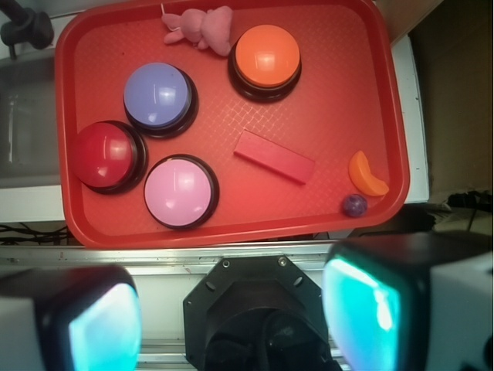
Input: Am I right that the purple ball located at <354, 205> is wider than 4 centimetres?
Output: Nope
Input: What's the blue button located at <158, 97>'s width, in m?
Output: 0.07 metres
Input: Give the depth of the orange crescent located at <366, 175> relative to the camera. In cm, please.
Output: 30 centimetres
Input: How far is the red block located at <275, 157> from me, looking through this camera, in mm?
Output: 289 millimetres
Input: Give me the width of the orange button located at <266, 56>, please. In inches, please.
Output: 3 inches
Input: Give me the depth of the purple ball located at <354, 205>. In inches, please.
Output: 11 inches
